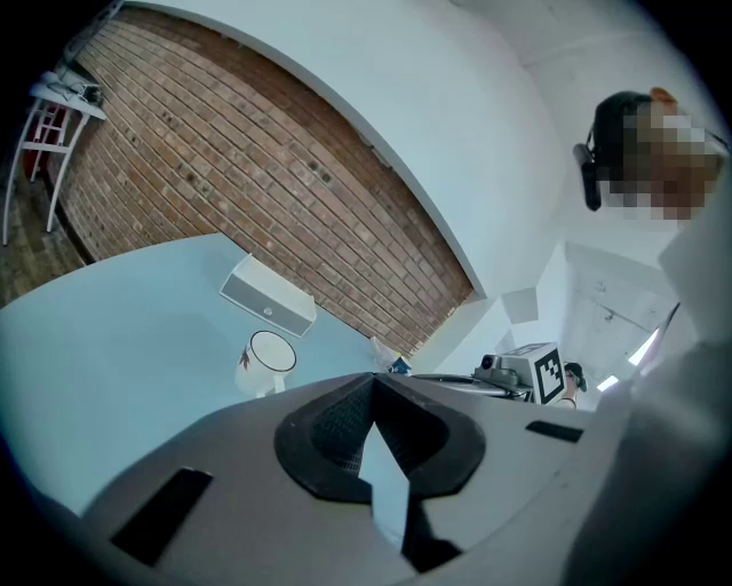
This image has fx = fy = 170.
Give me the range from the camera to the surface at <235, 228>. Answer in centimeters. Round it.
55 centimeters
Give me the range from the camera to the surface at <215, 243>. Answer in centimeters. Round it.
46 centimeters
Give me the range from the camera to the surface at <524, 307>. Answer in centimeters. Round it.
88 centimeters
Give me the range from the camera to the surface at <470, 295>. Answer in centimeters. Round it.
104 centimeters
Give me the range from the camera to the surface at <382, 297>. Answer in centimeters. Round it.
86 centimeters
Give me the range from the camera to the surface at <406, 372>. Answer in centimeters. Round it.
68 centimeters
